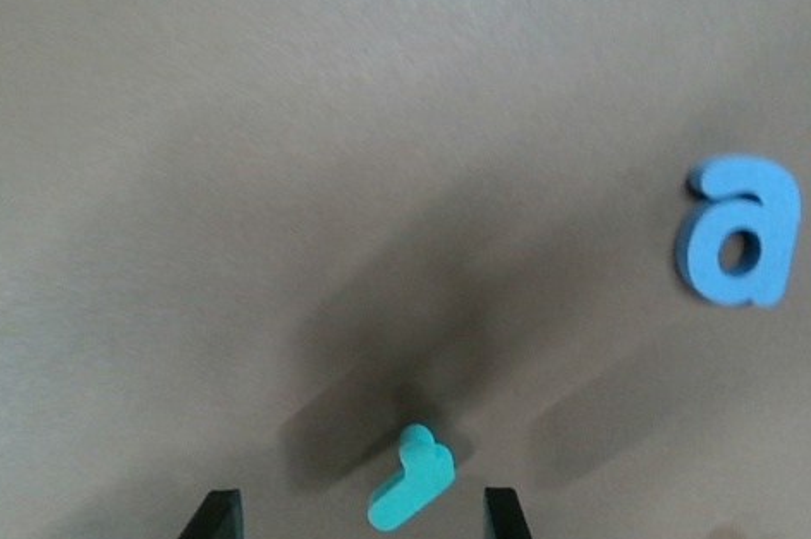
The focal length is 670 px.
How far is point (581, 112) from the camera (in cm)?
15.0
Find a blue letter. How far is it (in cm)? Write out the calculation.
Pixel: (741, 232)
Edges: (724, 304), (753, 157)
Size in the image = √((753 - 724)² + (304 - 157)²) = 150 px
True size ≈ 3.4 cm
Distance from the camera = focal length · true size / size in the image = 670 · 3.4 / 150 = 15.2 cm
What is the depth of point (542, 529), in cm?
17.7
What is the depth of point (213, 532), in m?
0.136
